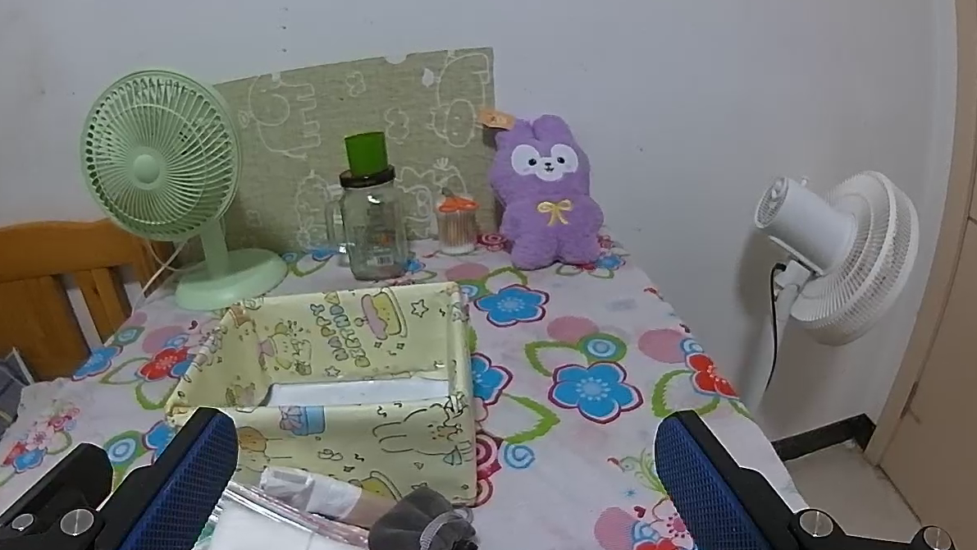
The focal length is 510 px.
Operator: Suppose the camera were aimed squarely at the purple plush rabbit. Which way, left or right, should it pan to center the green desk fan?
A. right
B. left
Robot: B. left
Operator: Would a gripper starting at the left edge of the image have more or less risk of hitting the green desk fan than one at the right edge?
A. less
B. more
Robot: B. more
